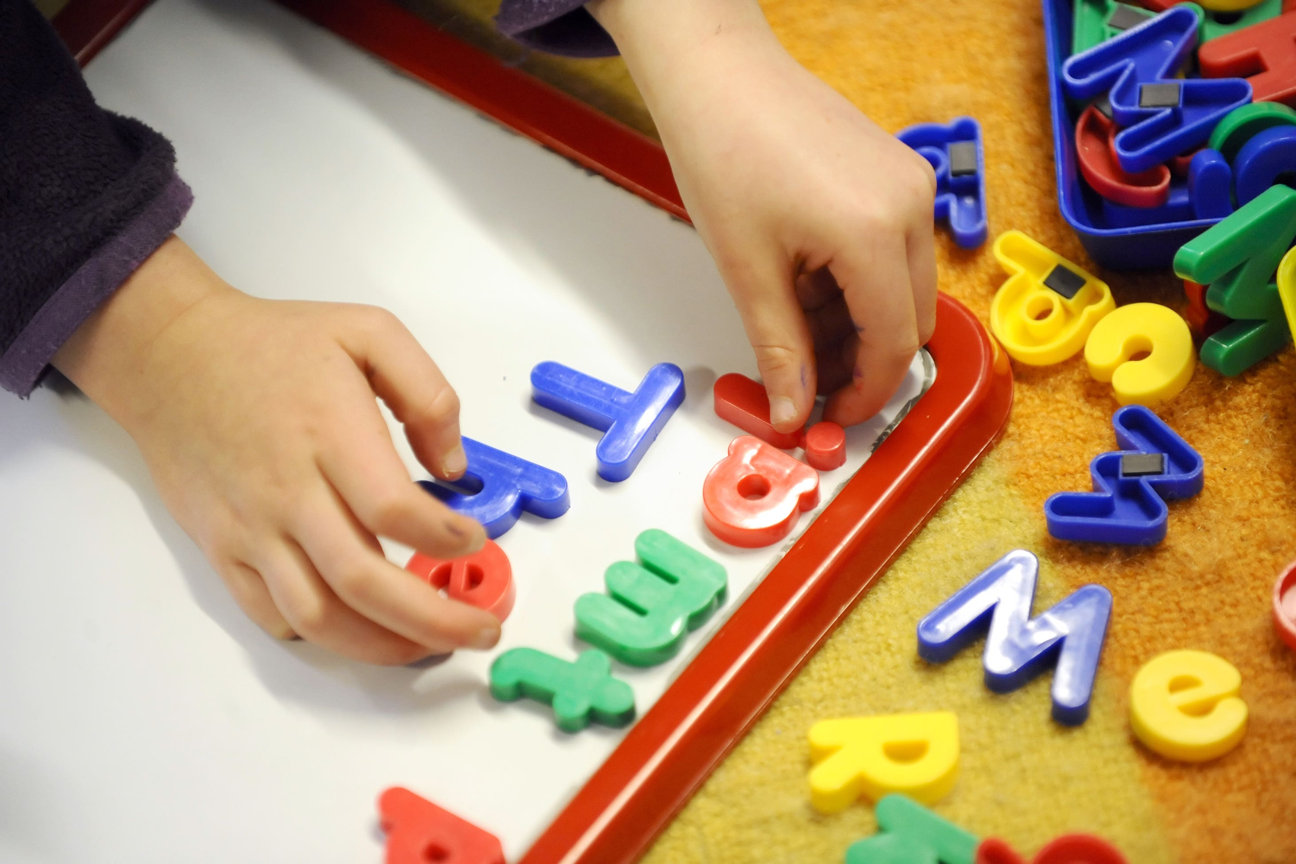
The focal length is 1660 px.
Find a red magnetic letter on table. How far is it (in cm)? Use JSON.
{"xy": [757, 494], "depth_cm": 37.4}
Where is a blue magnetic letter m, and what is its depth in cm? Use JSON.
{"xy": [1024, 632], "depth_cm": 34.8}
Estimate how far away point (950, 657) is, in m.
0.353
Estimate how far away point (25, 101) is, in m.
0.394
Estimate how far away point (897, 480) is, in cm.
36.9
